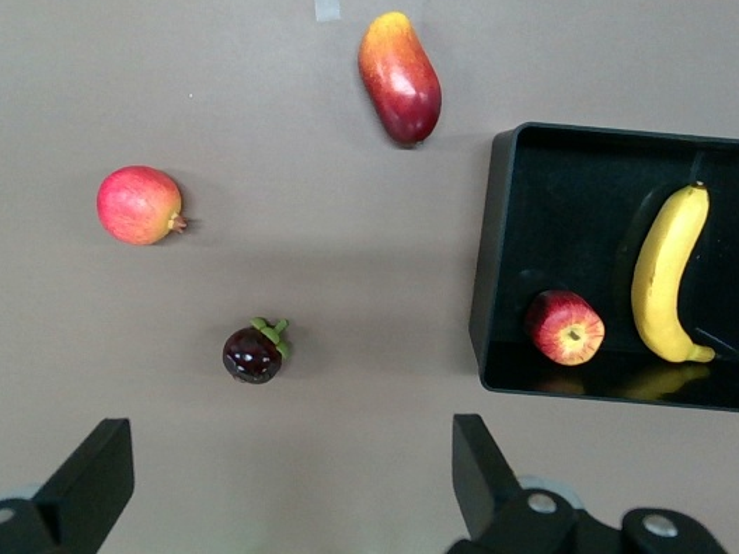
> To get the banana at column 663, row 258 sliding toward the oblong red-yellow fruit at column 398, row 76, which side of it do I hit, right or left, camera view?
Right.
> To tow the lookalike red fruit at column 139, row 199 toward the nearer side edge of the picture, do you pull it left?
Yes.
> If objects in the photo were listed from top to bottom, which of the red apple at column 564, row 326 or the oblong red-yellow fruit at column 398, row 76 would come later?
The red apple.
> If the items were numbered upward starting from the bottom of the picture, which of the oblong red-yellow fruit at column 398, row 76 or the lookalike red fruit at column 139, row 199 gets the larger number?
The oblong red-yellow fruit.
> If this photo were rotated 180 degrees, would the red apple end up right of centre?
No.
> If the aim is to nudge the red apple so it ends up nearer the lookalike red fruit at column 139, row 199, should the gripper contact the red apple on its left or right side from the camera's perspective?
Right.
